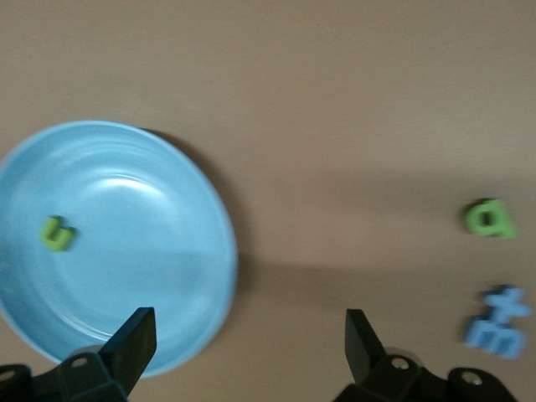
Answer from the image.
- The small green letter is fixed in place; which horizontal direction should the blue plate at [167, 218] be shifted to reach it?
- left
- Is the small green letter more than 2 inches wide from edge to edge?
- no
